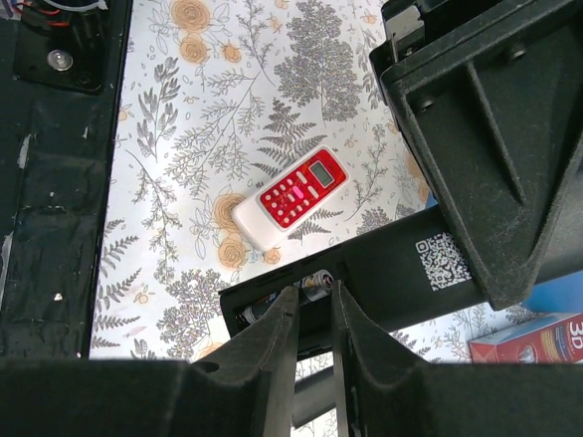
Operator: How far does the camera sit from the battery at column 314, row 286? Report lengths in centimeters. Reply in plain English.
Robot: The camera sees the battery at column 314, row 286 at a depth of 14.9 centimetres.
